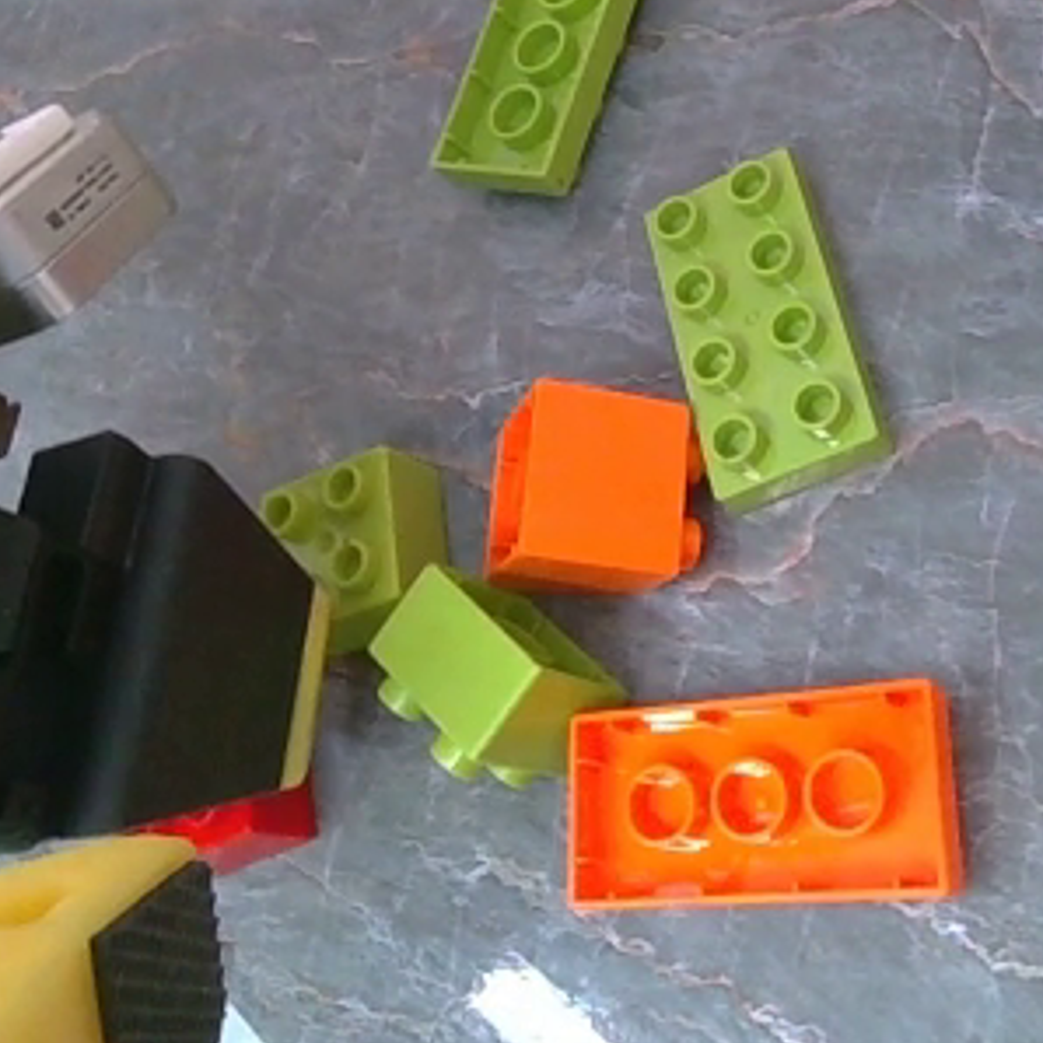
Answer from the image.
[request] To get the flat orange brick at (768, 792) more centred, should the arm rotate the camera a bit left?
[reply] No
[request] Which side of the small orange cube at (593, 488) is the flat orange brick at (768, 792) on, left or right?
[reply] Right
